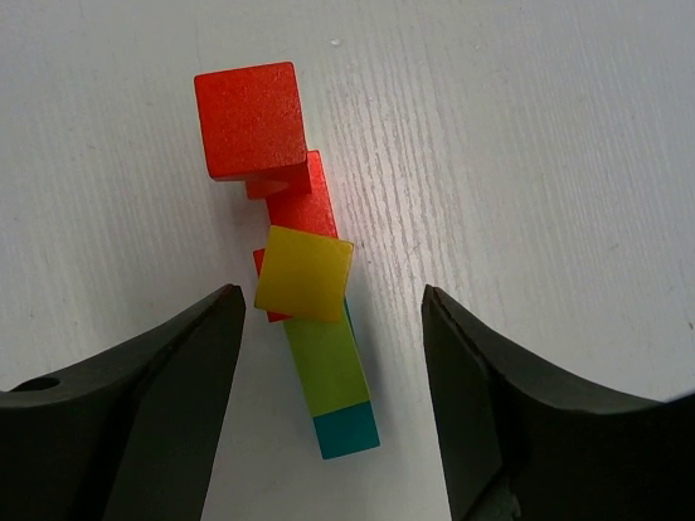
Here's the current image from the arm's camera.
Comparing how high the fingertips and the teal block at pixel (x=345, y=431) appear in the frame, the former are higher.
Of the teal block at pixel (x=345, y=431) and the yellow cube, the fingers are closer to the yellow cube.
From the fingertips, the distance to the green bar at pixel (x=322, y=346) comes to 48 millimetres.
